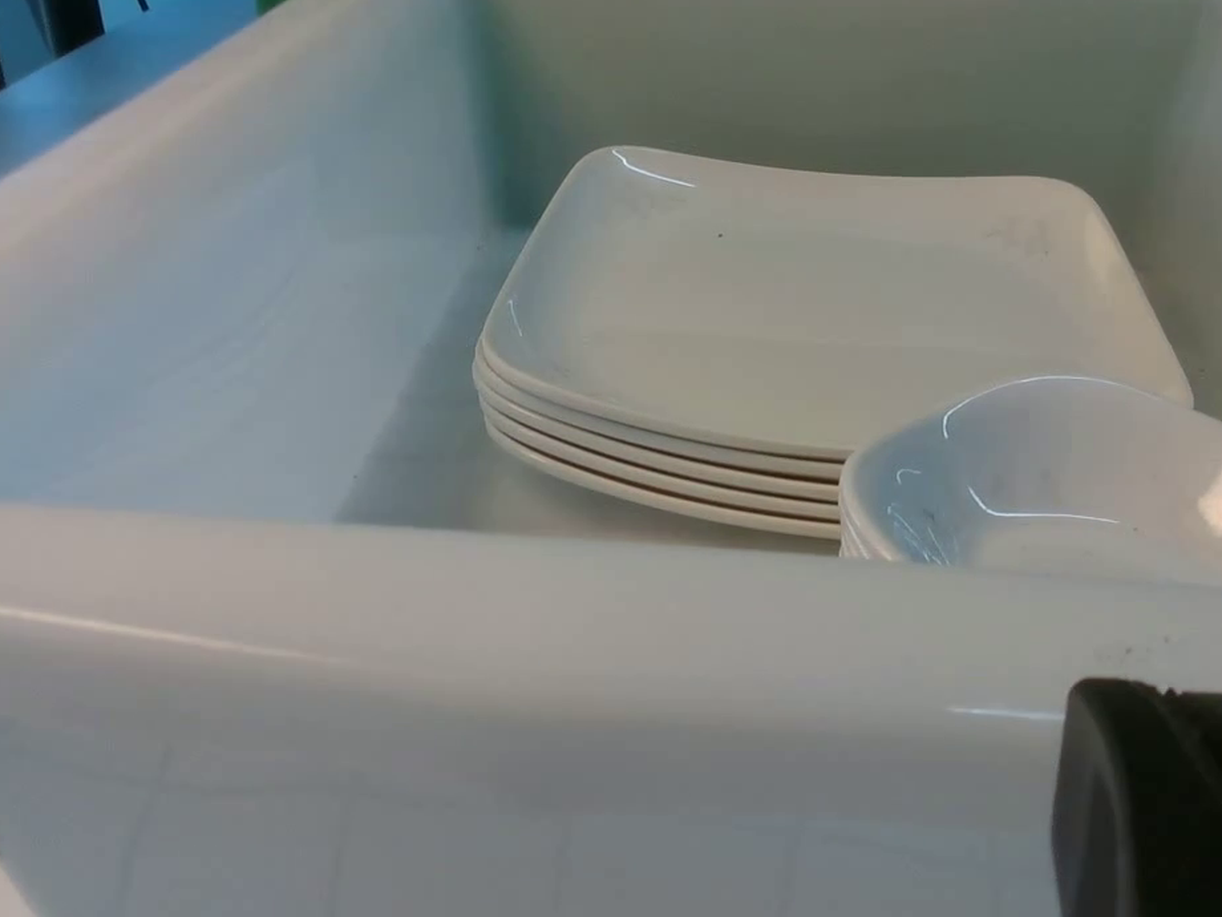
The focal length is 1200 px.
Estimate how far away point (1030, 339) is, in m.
0.458
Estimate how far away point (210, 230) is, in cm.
31.2
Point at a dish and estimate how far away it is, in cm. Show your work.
Location: (748, 307)
Opposite edges: (505, 287), (1163, 335)
Apparent size = sqrt((1163 - 505)^2 + (335 - 287)^2) = 660 px
Physical size: about 23.8 cm
Depth = focal length * physical size / apparent size = 1200 * 23.8 / 660 = 43.3 cm
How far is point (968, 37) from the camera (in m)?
0.562
